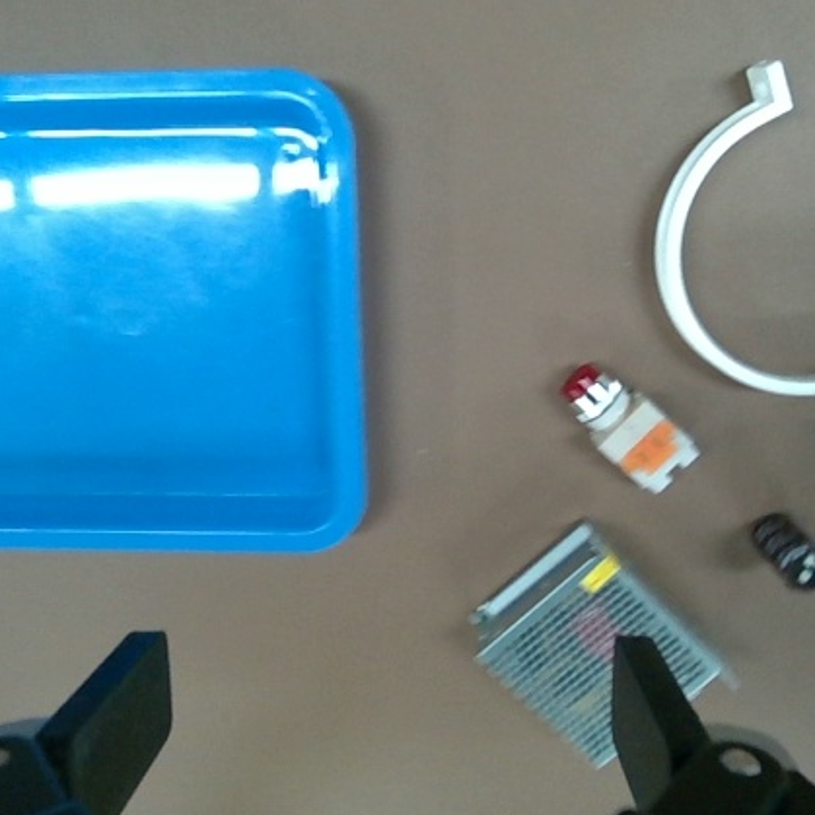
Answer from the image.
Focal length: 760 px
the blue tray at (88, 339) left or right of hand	left
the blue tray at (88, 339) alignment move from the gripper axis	20 centimetres to the left; 7 centimetres up
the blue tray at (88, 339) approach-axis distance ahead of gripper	29 centimetres
